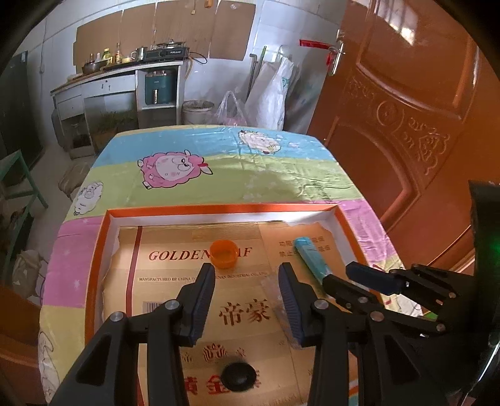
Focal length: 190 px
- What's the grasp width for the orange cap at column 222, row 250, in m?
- The orange cap at column 222, row 250: about 0.029 m.
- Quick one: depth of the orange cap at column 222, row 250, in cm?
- About 20.2 cm from the camera.
